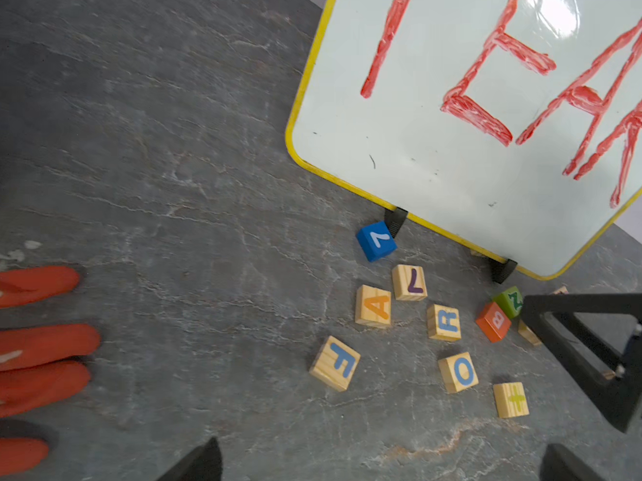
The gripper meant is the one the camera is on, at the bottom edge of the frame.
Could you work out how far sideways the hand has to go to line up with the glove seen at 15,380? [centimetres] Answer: That's 18.9 centimetres to the left.
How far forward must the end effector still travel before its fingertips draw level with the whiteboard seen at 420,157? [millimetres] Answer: 266 millimetres forward.
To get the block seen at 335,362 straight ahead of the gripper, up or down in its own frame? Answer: In the tool frame, pointing straight at the block seen at 335,362 requires the gripper to move down.
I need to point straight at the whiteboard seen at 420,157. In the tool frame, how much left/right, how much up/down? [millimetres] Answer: Move the gripper 48 millimetres to the right and 44 millimetres up.
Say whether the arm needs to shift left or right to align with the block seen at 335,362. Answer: Left, judging by the image.
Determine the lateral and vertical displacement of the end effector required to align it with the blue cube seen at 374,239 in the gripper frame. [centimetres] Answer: The sideways and vertical offset from the gripper's axis to the blue cube seen at 374,239 is 0.4 centimetres to the right and 2.3 centimetres down.
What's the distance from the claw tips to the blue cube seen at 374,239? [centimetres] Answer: approx 24.3 centimetres
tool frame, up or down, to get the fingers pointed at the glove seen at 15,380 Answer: In the gripper frame, pointing straight at the glove seen at 15,380 requires the gripper to move down.
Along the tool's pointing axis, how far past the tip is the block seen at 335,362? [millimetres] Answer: Approximately 142 millimetres.
